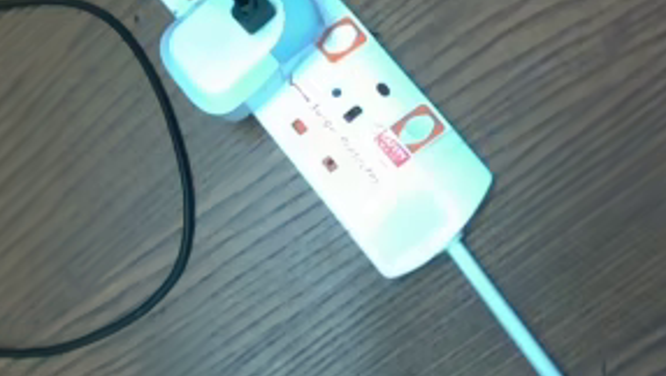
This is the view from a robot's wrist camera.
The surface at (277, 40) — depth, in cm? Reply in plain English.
Close to 31.9 centimeters.
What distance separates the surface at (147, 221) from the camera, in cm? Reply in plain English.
It's about 38.2 centimeters away.
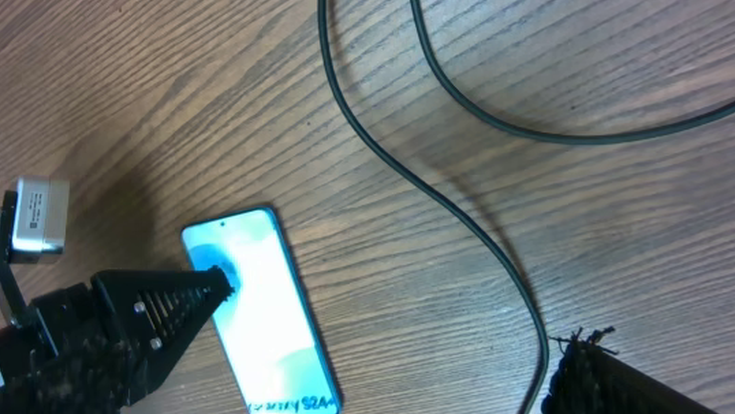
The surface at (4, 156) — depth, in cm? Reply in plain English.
Close to 32.8 centimeters.
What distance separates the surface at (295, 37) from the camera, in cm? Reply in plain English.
It's about 25.3 centimeters away.
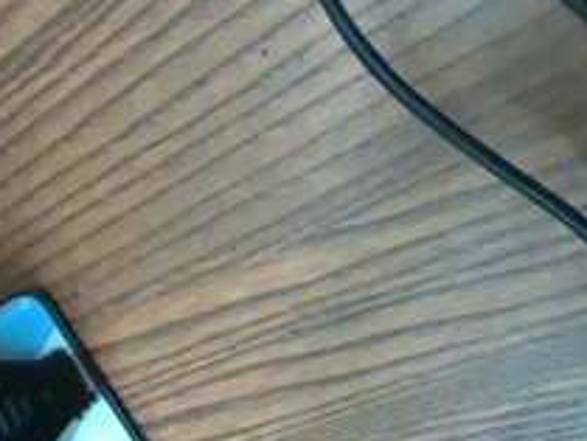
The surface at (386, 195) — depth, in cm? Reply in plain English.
Close to 26.8 centimeters.
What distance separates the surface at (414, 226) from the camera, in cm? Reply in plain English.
It's about 26.8 centimeters away.
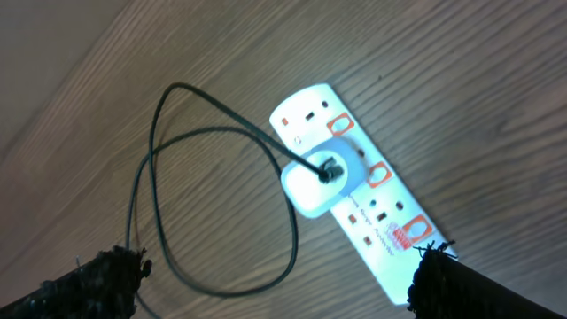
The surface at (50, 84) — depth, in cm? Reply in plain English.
Close to 44.1 centimeters.
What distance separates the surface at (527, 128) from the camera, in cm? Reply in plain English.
It's about 22.7 centimeters away.
